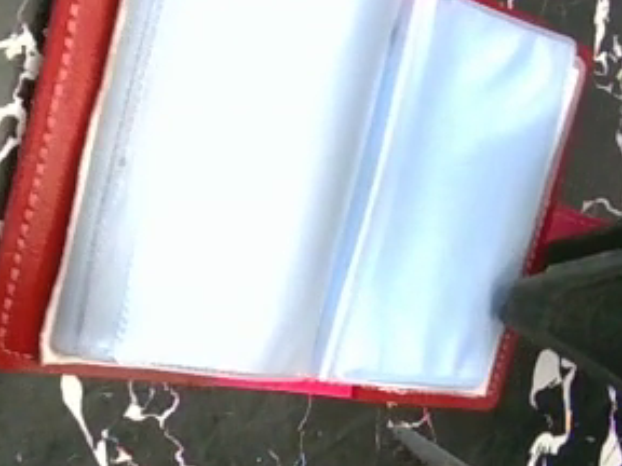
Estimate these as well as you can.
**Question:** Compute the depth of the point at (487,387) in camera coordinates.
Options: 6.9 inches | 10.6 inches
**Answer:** 10.6 inches

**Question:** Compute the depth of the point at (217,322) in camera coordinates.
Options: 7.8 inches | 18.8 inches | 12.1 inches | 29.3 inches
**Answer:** 7.8 inches

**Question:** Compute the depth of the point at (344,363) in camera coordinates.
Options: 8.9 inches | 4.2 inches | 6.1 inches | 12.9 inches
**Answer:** 8.9 inches

